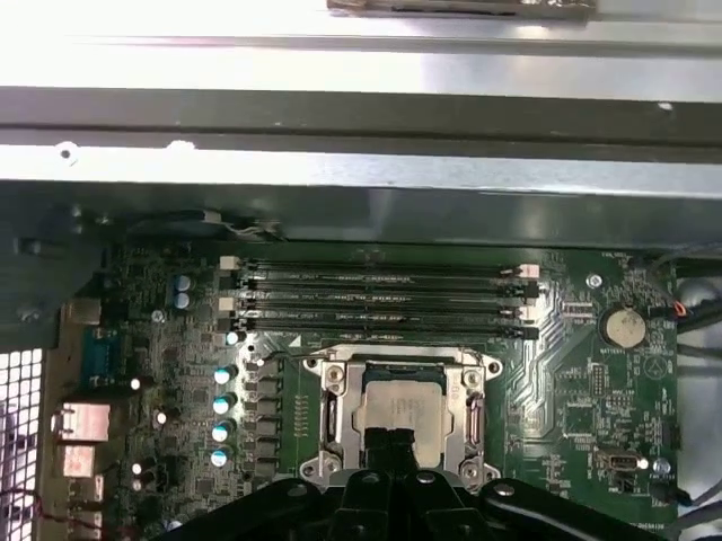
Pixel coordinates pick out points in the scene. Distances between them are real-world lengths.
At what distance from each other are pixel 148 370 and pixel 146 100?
7.17 inches

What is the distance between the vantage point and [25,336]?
18.6cm

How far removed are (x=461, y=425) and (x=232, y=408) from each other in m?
0.117

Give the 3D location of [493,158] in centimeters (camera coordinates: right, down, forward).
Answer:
(2.6, -2.3, 8.6)

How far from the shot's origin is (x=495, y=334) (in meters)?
0.229

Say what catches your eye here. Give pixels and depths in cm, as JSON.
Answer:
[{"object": "green circuit board", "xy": [565, 384], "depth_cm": 23.0}]

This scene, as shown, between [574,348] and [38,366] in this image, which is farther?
[574,348]

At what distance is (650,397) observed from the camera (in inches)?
9.05

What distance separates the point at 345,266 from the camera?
234 millimetres

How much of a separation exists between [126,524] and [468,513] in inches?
8.10

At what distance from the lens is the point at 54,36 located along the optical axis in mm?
267

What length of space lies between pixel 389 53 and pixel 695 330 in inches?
9.31

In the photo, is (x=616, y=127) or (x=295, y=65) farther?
(x=295, y=65)

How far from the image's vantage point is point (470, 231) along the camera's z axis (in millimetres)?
196

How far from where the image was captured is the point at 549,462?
22.9cm

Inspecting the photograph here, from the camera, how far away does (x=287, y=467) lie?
229 millimetres

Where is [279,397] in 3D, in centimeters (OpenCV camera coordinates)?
(-4.1, 6.3, 23.1)

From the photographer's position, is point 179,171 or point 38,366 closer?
point 179,171
